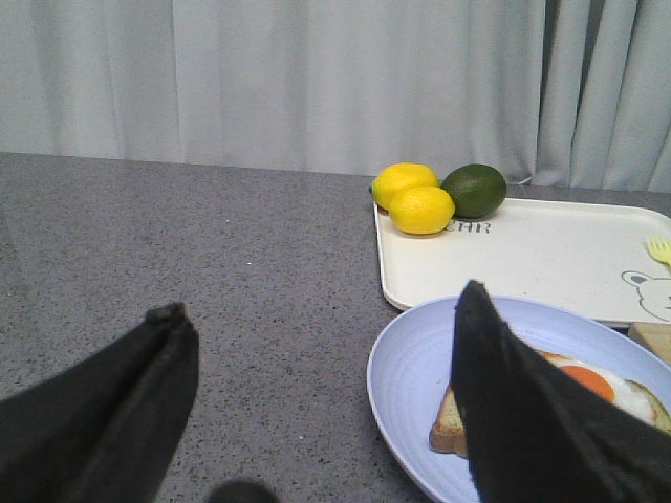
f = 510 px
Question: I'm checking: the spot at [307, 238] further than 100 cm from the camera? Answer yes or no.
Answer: no

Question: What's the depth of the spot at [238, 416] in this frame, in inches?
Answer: About 13.8 in.

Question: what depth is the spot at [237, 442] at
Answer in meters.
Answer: That's 0.331 m.

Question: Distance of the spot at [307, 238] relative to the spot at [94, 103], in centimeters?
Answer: I'd say 38.5 cm.

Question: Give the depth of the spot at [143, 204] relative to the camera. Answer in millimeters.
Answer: 639 mm.

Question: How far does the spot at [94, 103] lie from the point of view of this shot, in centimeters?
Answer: It's 72.7 cm away.

